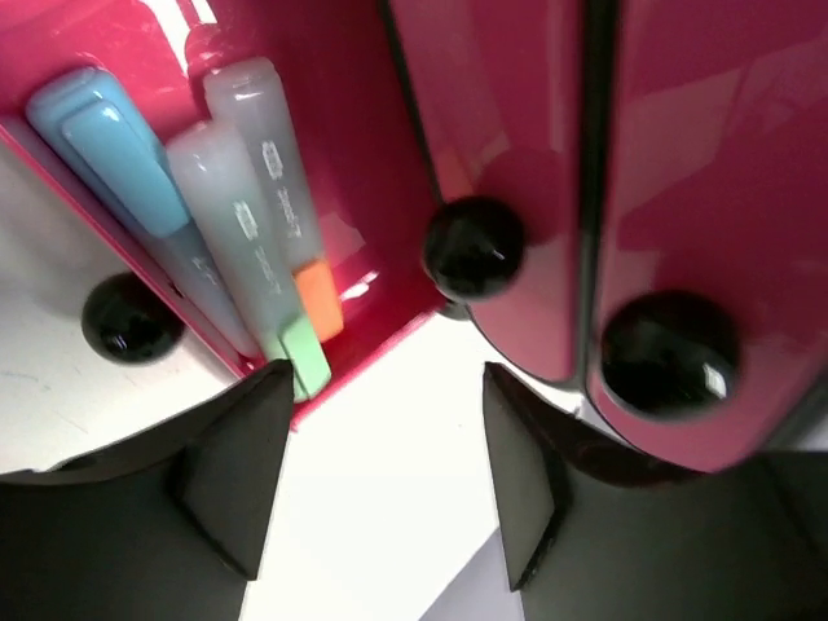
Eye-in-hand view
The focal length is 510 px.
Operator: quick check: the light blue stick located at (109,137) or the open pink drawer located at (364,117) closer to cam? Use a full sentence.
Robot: Weighing the light blue stick located at (109,137) against the open pink drawer located at (364,117) for camera distance, the nearer is the light blue stick.
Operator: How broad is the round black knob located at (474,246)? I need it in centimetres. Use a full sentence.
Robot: A grasp on the round black knob located at (474,246) requires a jaw opening of about 3.0 cm.
